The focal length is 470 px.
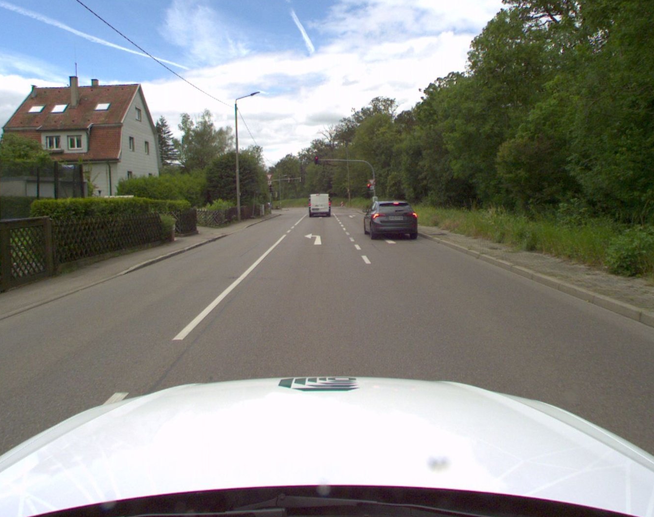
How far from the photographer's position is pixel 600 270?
9.16 meters

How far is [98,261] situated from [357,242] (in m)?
8.22

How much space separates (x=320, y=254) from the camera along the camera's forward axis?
533 inches

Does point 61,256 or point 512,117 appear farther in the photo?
point 512,117

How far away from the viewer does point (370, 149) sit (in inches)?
2666

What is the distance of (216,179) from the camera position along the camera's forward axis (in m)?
37.4

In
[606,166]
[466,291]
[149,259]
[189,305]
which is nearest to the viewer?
[189,305]

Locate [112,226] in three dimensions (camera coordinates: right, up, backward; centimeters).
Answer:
(-633, 93, -1371)

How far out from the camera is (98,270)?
1138cm

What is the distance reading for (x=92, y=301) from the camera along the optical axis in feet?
26.0

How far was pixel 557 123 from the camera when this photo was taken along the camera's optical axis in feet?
79.8

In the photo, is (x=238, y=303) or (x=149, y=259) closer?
(x=238, y=303)

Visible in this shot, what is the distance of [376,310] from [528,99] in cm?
2565

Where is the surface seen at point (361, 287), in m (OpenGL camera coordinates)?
(0.57, -0.46, -8.26)

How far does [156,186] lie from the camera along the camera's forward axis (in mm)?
29661

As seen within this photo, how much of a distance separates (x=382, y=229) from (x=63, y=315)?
1164 centimetres

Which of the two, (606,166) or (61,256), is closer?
(61,256)

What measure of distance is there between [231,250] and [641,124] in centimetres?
1335

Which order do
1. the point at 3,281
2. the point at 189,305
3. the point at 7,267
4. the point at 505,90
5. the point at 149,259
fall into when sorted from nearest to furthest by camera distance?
the point at 189,305 < the point at 7,267 < the point at 3,281 < the point at 149,259 < the point at 505,90

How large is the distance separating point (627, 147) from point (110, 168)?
34886 millimetres

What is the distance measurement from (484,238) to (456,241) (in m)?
1.31

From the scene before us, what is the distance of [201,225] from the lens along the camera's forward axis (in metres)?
28.2

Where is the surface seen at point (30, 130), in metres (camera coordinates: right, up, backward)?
(-24.06, 10.15, -36.61)
